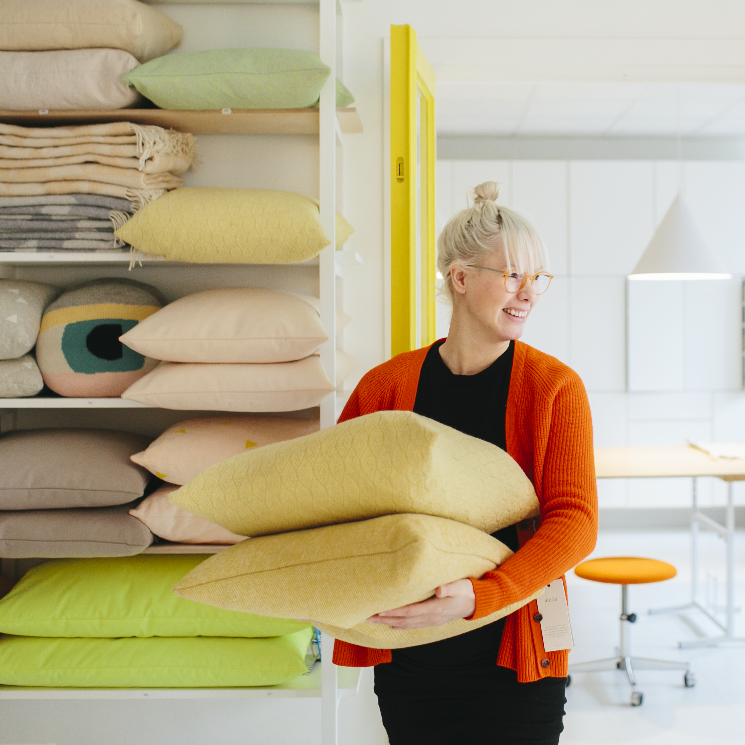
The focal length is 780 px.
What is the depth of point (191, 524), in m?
1.78
